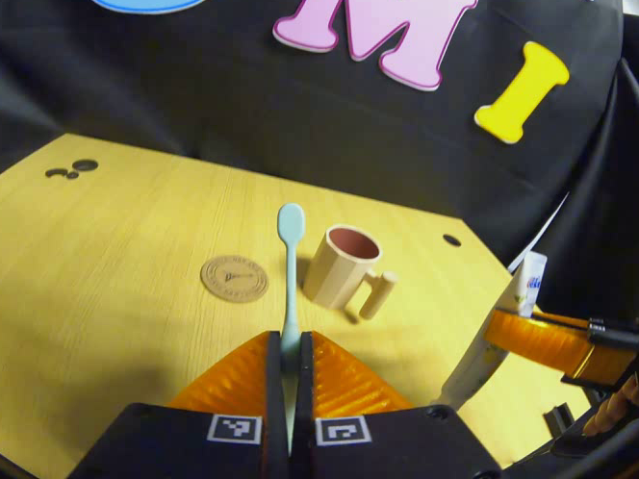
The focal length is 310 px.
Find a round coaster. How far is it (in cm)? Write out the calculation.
Location: (234, 278)
Opposite edges: (200, 279), (268, 279)
Span in the image = 268 - 200 = 68 px
Physical span ≈ 9.1 cm
Depth = focal length × physical span / span in the image = 310 × 9.1 / 68 = 41.5 cm
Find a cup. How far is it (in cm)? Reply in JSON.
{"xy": [342, 264], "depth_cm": 34.7}
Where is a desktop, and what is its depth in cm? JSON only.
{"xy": [63, 281], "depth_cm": 28.2}
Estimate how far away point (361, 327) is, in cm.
36.8
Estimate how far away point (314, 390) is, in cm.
8.4
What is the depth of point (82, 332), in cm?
23.6
